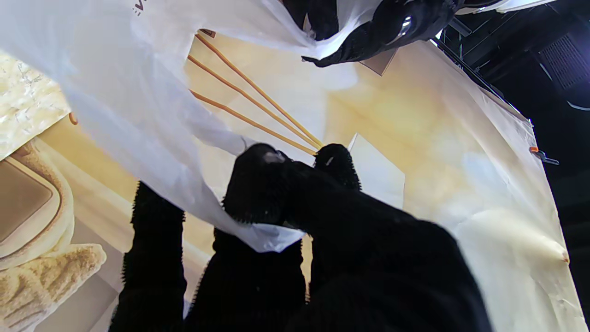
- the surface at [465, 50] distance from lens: 306.1 cm.
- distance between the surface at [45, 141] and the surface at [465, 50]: 397.4 cm.
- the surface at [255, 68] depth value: 58.4 cm.
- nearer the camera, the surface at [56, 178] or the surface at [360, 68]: The surface at [56, 178].
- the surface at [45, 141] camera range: 34.8 cm.
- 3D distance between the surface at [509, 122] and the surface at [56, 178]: 123.4 cm.
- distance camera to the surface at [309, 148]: 53.2 cm.
